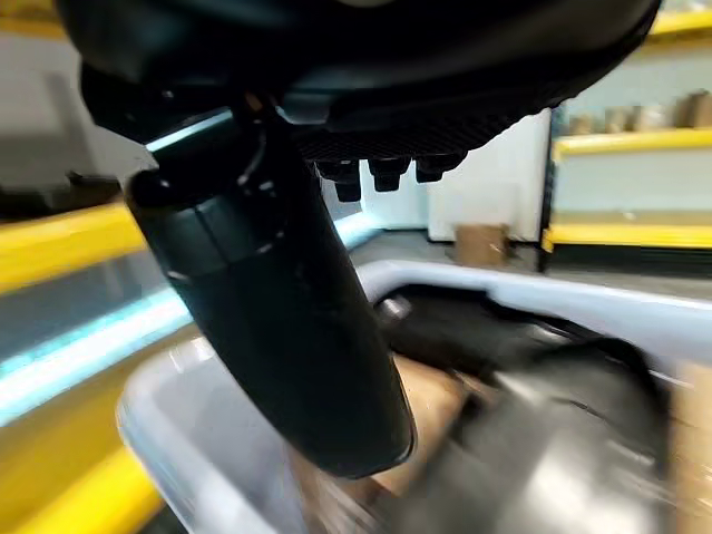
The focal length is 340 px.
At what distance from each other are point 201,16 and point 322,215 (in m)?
0.033

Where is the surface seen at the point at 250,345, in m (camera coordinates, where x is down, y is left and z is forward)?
(0.014, 0.019, 0.062)

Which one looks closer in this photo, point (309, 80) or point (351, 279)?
point (309, 80)

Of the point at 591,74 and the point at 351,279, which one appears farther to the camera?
the point at 351,279

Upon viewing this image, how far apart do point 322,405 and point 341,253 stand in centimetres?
3.2

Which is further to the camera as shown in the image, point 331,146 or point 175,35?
point 331,146

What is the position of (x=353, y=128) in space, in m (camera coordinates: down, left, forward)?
(-0.024, 0.000, 0.059)

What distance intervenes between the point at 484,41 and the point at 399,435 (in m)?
0.081

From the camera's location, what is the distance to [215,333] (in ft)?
0.202

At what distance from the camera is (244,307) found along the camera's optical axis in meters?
0.058

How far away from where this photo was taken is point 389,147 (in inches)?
2.68

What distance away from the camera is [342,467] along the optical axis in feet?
0.266

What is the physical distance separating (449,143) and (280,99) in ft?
0.108

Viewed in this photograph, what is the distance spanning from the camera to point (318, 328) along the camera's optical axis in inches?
2.49

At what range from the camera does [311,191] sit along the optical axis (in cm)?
6.1

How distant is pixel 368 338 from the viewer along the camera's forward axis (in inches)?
2.83

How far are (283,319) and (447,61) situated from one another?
0.155 ft

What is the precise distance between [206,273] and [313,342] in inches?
0.89

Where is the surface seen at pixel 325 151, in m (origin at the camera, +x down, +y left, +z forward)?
(-0.023, 0.006, 0.068)

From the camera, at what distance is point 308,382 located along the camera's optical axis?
6.7cm

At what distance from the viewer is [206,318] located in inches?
2.36
